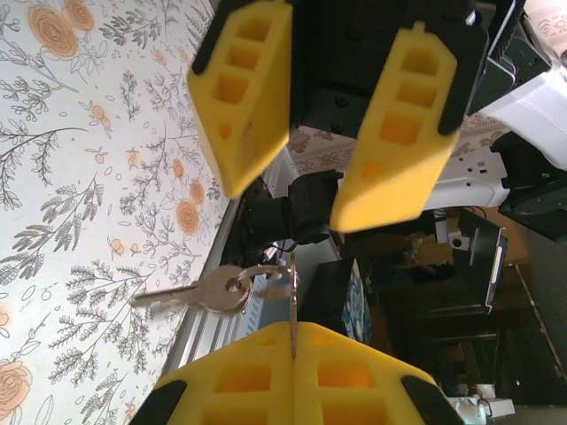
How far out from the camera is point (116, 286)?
0.279 m

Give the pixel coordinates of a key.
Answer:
(199, 293)

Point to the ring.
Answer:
(266, 269)

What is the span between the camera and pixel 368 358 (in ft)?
0.231

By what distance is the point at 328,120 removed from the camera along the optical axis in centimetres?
16.3

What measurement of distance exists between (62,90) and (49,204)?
3.70 inches

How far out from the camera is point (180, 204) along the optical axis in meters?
0.379

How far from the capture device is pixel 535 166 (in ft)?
1.267

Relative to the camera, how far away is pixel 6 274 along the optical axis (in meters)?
0.206

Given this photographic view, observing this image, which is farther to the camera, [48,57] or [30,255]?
[48,57]

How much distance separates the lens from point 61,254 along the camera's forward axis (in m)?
0.241

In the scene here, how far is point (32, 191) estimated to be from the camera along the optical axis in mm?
230

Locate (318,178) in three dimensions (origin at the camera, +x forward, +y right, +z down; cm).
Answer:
(46.2, 4.3, -4.6)

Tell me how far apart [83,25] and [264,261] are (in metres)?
0.360

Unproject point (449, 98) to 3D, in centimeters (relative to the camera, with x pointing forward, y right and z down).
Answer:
(9.6, 4.6, -3.2)

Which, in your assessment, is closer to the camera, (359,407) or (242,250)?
(359,407)

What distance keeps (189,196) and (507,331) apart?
4.431 meters

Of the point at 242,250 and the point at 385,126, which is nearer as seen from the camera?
the point at 385,126
